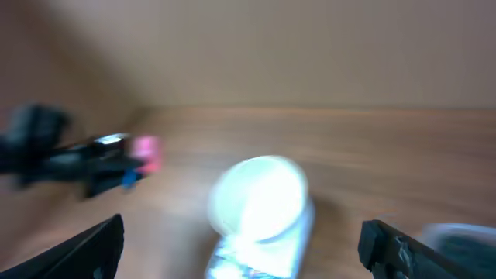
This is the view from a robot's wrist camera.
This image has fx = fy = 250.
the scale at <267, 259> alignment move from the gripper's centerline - Right: 3.8 centimeters, then down: 30.6 centimeters.
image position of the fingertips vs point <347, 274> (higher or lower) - Higher.
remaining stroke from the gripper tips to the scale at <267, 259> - 24.3 centimeters.
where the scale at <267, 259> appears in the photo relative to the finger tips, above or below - Below.
